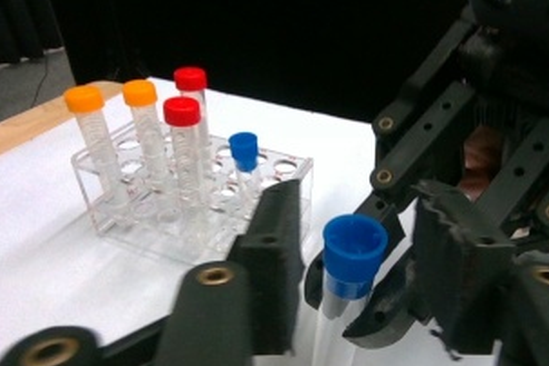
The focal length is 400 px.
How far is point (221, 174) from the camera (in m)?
0.278
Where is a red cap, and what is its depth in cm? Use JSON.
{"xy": [180, 105], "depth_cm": 22.8}
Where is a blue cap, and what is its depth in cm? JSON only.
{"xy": [356, 238], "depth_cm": 10.7}
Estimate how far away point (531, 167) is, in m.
0.115
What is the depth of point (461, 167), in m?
0.165
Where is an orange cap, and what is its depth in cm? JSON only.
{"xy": [140, 95], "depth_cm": 25.9}
